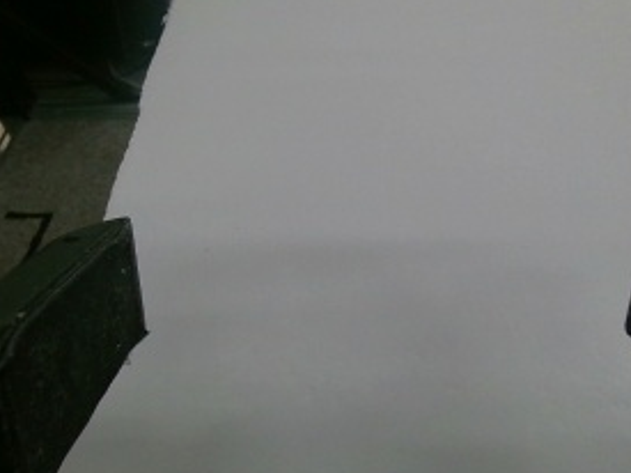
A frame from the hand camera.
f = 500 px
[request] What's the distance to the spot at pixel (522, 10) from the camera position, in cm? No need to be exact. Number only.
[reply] 32
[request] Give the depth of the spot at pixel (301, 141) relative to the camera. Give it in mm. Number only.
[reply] 241
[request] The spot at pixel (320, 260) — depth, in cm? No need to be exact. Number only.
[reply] 19
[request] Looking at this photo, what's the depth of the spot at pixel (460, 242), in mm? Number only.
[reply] 198
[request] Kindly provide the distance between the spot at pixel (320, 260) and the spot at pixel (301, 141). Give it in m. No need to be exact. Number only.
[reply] 0.07
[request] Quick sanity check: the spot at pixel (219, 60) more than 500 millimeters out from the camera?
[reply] No
